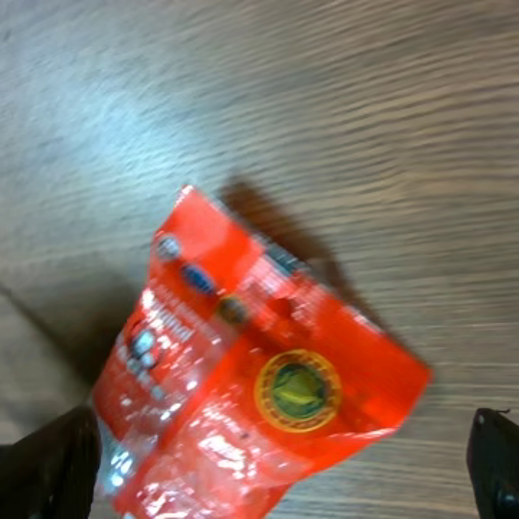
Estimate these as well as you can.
In this wrist-cam shot, is the packet seen at (254,382) on the left or the right side of the fingers? Tell me briefly. Answer: Left, judging by the image.
What is the distance between the camera and the packet seen at (254,382)? [inches] Tell me briefly. Answer: Estimated at 7 inches.
